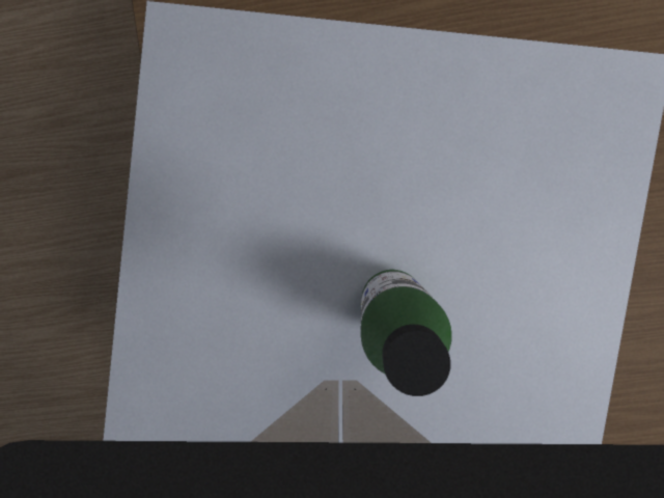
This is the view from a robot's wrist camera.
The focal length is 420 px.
Depth to the spot at pixel <615, 90>, please.
A. 325 millimeters
B. 484 millimeters
C. 147 millimeters
D. 218 millimeters
A. 325 millimeters
Order the spot at pixel <498, 432> and the bottle at <410, 343> by distance to the camera: which is closest?
A. the spot at pixel <498, 432>
B. the bottle at <410, 343>
B. the bottle at <410, 343>
Which is closest to the camera between the spot at pixel <285, 397> and the spot at pixel <85, 319>?
A. the spot at pixel <285, 397>
B. the spot at pixel <85, 319>
A. the spot at pixel <285, 397>
Find the distance between the spot at pixel <372, 33> and the camera.
A. 576 millimeters
B. 988 millimeters
C. 336 millimeters
C. 336 millimeters
